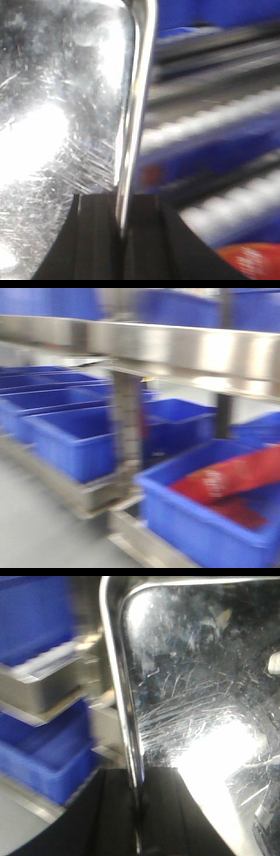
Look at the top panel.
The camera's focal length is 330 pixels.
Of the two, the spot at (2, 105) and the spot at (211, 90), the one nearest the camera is the spot at (2, 105).
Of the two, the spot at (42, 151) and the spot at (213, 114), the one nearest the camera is the spot at (42, 151).
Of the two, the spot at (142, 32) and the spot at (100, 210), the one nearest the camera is the spot at (100, 210).
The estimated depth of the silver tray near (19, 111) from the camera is 15.0 cm.
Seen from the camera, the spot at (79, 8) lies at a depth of 14.0 cm.
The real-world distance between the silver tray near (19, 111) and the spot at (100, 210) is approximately 7.5 cm.
